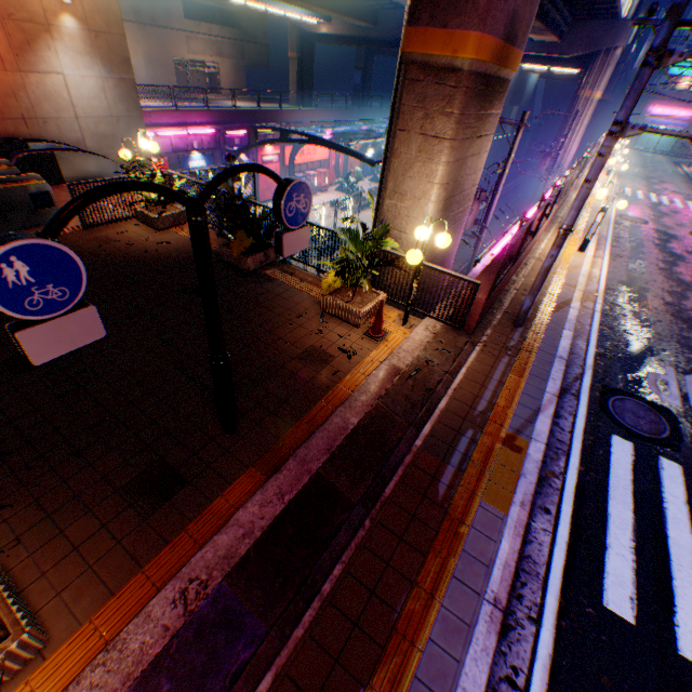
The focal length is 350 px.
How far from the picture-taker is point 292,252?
4355mm

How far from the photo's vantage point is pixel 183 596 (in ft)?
11.1

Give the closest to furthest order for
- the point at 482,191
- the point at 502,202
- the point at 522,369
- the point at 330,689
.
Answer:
the point at 330,689, the point at 522,369, the point at 482,191, the point at 502,202

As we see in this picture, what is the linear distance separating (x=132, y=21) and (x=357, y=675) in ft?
171

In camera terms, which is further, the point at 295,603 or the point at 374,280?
the point at 374,280

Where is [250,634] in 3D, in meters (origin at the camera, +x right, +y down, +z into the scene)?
(-0.92, 2.78, 3.34)

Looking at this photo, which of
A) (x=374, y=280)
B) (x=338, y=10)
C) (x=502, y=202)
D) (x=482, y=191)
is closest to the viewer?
(x=374, y=280)

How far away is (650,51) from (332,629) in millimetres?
8889

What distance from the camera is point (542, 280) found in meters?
7.59

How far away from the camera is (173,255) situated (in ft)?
29.5

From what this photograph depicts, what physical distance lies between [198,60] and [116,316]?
49865 mm

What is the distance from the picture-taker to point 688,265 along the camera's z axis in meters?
13.9

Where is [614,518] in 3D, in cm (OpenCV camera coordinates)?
(389, 250, 501)

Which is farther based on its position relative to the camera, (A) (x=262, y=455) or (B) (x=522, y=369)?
(B) (x=522, y=369)

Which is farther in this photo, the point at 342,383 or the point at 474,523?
the point at 342,383

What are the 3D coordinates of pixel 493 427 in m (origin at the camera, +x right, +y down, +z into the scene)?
(2.48, 1.37, 5.82)

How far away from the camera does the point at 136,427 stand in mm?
4883

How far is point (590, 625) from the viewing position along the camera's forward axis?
395 cm

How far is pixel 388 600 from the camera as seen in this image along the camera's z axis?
12.3ft

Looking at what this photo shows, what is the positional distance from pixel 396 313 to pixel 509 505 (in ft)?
14.8

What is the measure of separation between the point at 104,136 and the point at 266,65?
44.3 meters

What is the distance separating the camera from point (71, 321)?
255cm

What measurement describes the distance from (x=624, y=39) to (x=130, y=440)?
128ft
